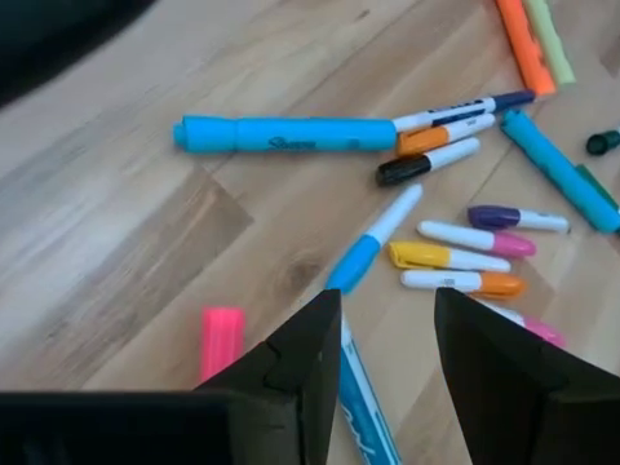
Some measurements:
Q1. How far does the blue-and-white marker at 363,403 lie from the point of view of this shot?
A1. The blue-and-white marker at 363,403 sits about 19.9 centimeters away.

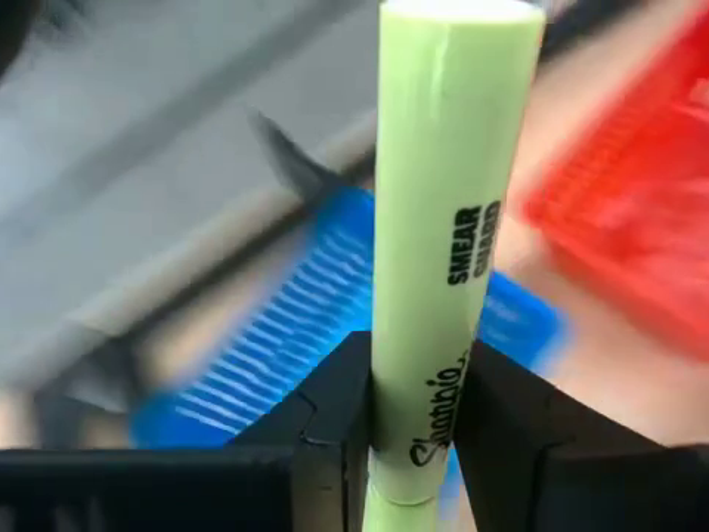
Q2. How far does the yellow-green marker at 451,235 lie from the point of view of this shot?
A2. The yellow-green marker at 451,235 sits about 6.4 centimeters away.

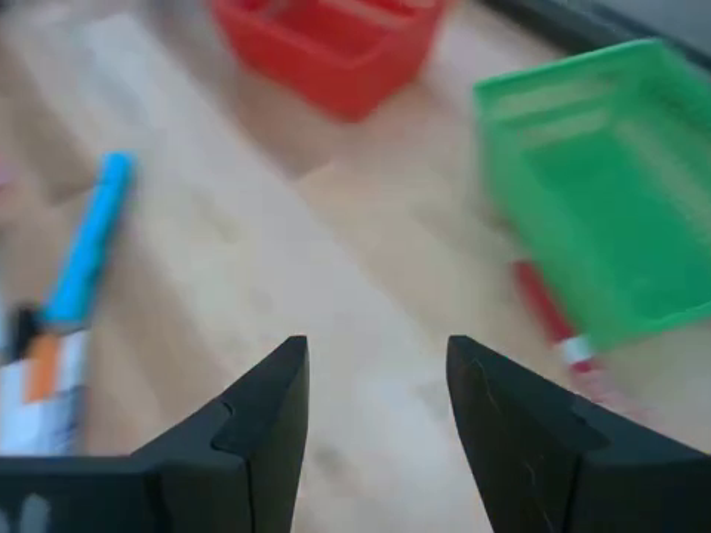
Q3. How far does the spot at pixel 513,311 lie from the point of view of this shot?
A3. The spot at pixel 513,311 sits about 25.2 centimeters away.

